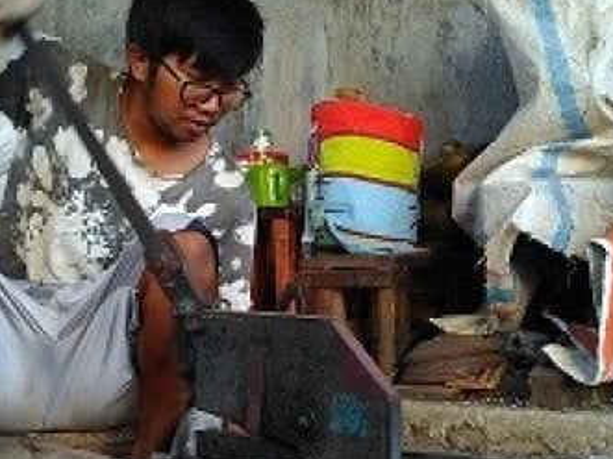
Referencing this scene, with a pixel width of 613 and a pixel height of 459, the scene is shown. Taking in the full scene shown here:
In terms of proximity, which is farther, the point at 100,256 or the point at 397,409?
the point at 100,256

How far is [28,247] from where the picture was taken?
3.01 metres

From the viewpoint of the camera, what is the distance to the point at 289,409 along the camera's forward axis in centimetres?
195

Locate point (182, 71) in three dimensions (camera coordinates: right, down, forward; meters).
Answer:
(-0.28, -0.35, 2.66)

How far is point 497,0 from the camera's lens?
12.1 feet

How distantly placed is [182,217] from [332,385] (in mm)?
1170

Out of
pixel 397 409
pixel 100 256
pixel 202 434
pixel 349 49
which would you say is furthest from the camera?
pixel 349 49

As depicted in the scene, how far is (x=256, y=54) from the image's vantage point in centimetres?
269

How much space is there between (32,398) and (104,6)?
3.40 m

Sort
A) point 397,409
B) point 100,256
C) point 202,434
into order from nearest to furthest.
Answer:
point 397,409 → point 202,434 → point 100,256

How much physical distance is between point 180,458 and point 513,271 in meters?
1.32

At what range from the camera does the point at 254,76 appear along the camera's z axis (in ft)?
16.9

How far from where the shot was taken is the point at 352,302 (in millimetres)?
3969

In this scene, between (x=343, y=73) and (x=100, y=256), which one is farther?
(x=343, y=73)

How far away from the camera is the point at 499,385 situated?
3407 mm

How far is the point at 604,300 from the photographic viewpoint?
10.2 feet

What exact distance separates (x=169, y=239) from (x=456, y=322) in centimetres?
143

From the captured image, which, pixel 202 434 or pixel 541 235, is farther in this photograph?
pixel 541 235

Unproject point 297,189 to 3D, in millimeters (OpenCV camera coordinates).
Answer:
(-35, -148, 4459)

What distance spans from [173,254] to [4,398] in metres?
0.75

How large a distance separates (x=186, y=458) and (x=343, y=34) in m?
2.74

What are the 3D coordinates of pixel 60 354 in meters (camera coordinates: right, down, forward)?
(-0.59, 0.30, 2.84)

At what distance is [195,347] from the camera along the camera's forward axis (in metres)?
2.16
